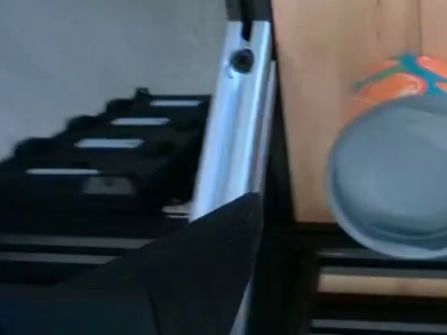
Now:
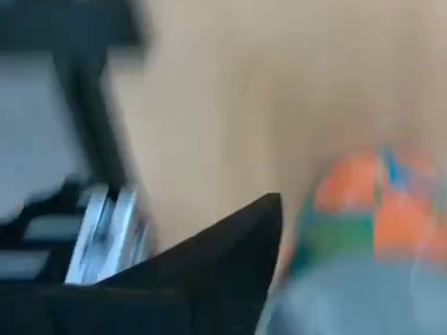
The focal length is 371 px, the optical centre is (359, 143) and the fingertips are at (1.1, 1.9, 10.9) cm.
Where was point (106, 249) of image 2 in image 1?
[248, 71]
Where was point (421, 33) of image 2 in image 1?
out of view
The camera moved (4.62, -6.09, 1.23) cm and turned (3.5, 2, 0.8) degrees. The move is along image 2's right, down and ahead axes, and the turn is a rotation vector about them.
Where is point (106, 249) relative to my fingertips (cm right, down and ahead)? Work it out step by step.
Same point in image 1: (248, 71)
Lens distortion: small
With the camera's turn undone = (248, 71) rotated by (-3.5, -2, -0.8) degrees = (234, 95)
Parallax in y = 95 − 249 = -154 px
Pixels from centre = 95 − 143 = -48 px
Depth = (focal length × move down − pixels from centre × move ahead) / parallax = (371 × (-6.09) − (-48) × 1.23) / (-154) = (-2259.39 − (-59.04)) / (-154) = -2200.35 / (-154) = 14.3 cm
Right of the camera ≈ -9.9 cm
Down from the camera ≈ 4.2 cm
From the fingertips = (right, down, depth) − fingertips = (-9.9, 4.2, 14.3) − (1.1, 1.9, 10.9) = (-11.0, 2.3, 3.4) cm
Is that point where the fingertips would close? no
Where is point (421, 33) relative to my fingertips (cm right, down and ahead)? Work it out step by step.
Same point in image 1: out of view, so can't triangulate
Estimated depth ≈ 11.9 cm
Right of the camera = (x − centre x) × depth / focal length = (421 − 359) × 11.9 / 371 = 2.0 cm
Down from the camera = (y − centre y) × depth / focal length = (33 − 143) × 11.9 / 371 = -3.5 cm
From the fingertips = (right, down, depth) − fingertips = (2.0, -3.5, 11.9) − (1.1, 1.9, 10.9) = (0.9, -5.4, 1.0) cm
Is that point where the fingertips would close? no
